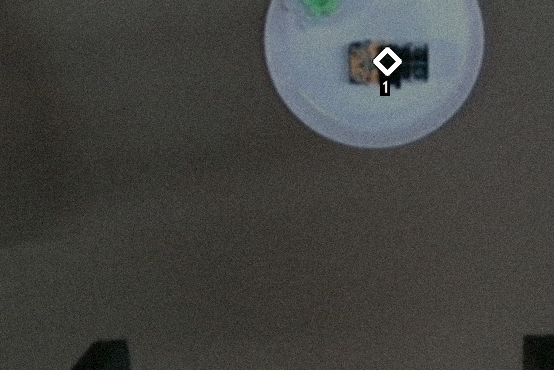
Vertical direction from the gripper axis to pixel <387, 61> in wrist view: Up
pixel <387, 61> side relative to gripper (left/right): Right
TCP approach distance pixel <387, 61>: 396mm
